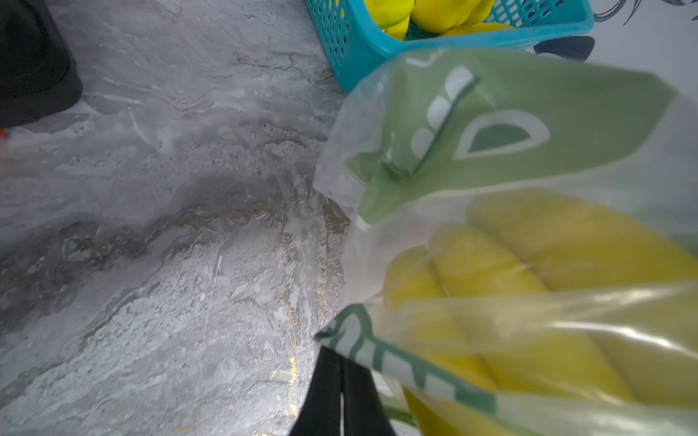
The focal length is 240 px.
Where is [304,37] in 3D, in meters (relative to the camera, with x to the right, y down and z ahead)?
(-0.042, -0.168, 0.259)

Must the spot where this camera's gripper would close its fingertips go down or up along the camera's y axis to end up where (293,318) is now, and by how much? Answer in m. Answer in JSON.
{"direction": "down", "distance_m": 0.039}

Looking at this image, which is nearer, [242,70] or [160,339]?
[160,339]

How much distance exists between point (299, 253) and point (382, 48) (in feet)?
0.540

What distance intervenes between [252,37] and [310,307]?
9.67 inches

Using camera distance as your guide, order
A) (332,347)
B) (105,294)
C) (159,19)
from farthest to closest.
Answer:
(159,19)
(105,294)
(332,347)

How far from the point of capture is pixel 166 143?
0.195 metres

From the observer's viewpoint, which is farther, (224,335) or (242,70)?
(242,70)

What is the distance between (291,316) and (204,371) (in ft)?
0.228

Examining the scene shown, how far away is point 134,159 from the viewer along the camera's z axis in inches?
7.28

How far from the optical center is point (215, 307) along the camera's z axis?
18.8 cm

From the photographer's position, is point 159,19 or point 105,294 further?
point 159,19

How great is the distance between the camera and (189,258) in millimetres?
187

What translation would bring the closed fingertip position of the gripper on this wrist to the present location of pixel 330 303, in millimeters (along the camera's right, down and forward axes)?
(-12, 32, 126)

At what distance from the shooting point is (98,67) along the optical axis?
18.6cm

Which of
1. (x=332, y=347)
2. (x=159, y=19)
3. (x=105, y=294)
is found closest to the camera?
(x=332, y=347)

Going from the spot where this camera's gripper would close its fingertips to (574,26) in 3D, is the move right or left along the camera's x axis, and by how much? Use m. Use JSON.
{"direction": "right", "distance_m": 0.259}

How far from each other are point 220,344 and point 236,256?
0.204 ft

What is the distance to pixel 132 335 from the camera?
16.7cm

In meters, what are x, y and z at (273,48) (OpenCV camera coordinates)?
(-0.071, -0.148, 0.243)

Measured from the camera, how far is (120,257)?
172mm

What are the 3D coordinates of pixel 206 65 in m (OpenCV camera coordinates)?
(-0.122, -0.117, 0.216)

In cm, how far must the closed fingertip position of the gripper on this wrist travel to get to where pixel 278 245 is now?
13.3

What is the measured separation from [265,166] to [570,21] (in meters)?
0.410

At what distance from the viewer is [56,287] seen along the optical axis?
0.157 metres

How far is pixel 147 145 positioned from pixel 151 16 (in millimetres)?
108

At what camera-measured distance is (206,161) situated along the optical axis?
0.667 ft
